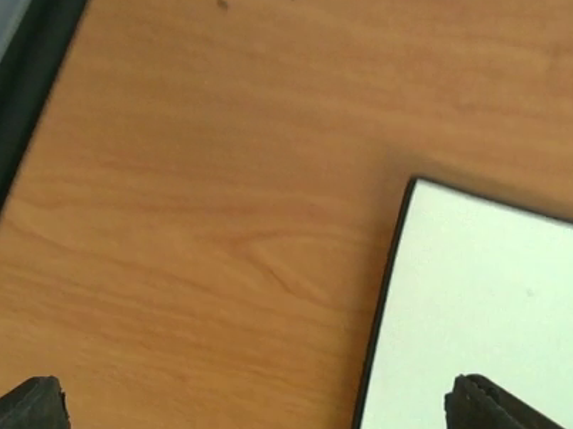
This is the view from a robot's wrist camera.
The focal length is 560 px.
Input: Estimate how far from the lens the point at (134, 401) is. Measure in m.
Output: 0.223
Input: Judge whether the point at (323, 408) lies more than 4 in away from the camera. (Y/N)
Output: Y
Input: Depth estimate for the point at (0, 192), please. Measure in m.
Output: 0.272
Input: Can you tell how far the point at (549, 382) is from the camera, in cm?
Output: 22.8
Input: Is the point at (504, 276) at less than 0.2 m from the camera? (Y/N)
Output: N
